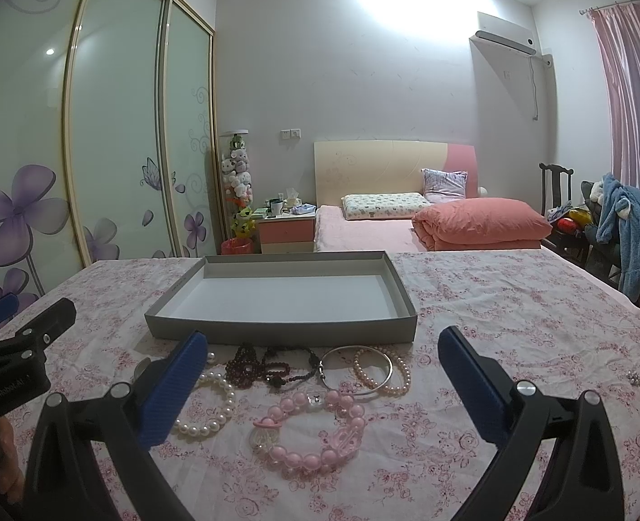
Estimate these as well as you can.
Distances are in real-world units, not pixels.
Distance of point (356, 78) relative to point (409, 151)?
About 79cm.
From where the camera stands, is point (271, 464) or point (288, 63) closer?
Point (271, 464).
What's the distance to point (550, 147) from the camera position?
About 204cm.
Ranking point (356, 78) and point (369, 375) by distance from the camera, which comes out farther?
Point (356, 78).
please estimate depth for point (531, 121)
About 197cm.
